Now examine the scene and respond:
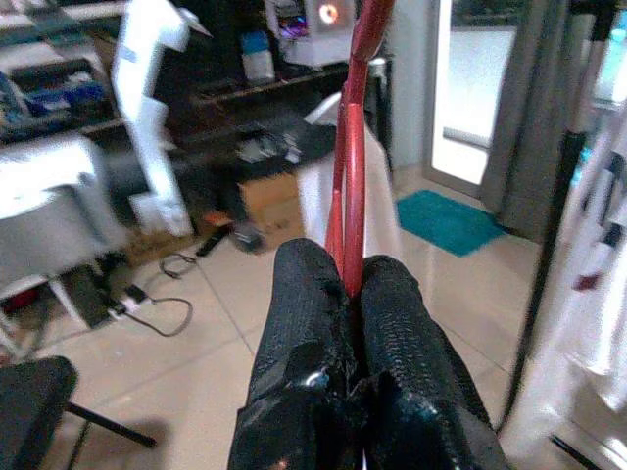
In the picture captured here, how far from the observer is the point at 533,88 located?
1193 mm

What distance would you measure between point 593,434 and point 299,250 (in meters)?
1.110

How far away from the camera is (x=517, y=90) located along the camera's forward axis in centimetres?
121.5

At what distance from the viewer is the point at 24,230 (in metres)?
0.170

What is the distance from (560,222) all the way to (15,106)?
147.7 cm

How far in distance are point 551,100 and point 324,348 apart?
4.473ft

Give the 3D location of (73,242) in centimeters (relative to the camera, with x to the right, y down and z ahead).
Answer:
(-11.3, 0.6, 18.4)

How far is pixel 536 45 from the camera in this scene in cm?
114.3

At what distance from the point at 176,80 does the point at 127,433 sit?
1.043 m

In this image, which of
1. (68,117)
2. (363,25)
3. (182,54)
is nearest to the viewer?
(363,25)

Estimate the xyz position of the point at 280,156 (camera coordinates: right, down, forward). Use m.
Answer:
(-0.018, -0.038, 0.205)

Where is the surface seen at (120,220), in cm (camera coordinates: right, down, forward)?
(-9.6, -0.4, 19.4)

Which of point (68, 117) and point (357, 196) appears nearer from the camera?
point (357, 196)

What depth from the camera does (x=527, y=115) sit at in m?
1.233

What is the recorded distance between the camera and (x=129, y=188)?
0.188m

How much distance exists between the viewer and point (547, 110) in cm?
118.0

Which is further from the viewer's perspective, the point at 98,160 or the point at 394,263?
the point at 98,160

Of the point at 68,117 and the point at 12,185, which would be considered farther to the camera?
the point at 68,117

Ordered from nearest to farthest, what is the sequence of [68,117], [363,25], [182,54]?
[363,25]
[182,54]
[68,117]

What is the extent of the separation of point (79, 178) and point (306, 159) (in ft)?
0.353

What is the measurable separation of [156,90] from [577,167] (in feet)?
2.005

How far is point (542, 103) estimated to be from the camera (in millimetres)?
1180

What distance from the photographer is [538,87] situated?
3.856 ft
